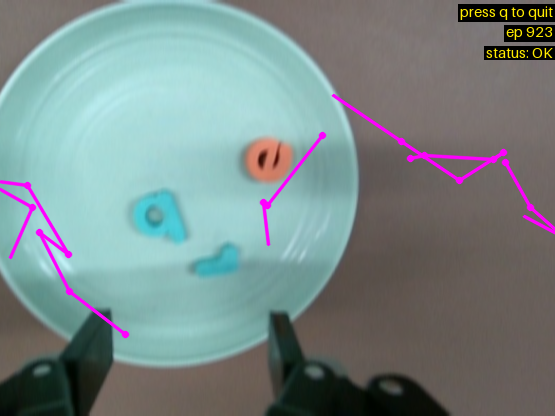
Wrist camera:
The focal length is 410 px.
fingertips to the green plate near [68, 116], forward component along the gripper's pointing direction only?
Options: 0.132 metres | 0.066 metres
0.066 metres
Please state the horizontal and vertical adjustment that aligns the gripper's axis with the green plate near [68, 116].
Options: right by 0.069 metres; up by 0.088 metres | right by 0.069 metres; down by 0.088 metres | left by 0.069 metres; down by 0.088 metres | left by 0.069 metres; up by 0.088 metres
left by 0.069 metres; up by 0.088 metres
